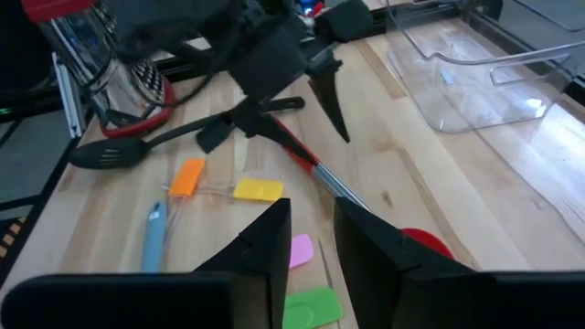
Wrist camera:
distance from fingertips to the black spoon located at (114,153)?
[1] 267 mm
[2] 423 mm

2

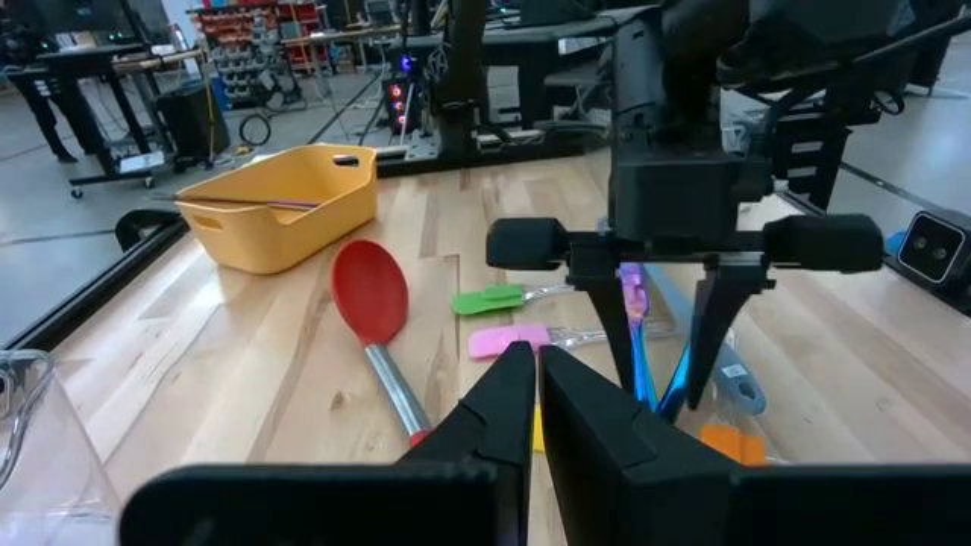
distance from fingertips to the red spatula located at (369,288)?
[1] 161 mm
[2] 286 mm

2

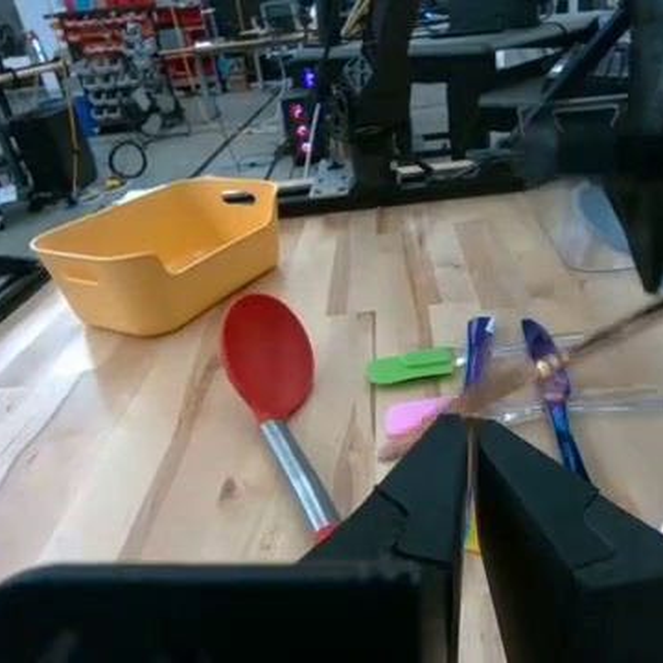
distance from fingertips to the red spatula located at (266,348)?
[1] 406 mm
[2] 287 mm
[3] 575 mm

2

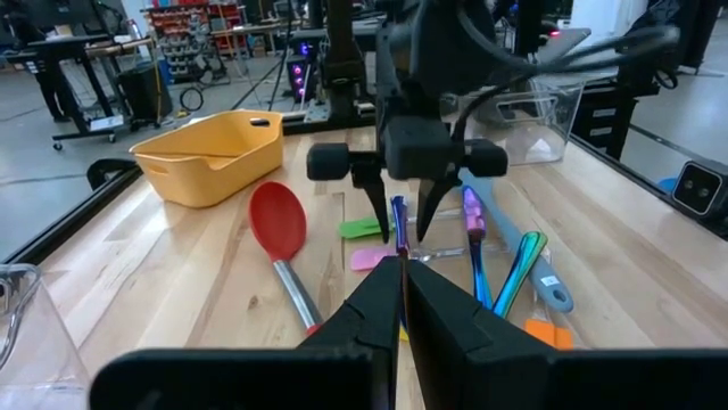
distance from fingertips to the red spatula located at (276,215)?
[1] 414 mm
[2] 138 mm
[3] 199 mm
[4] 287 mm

4

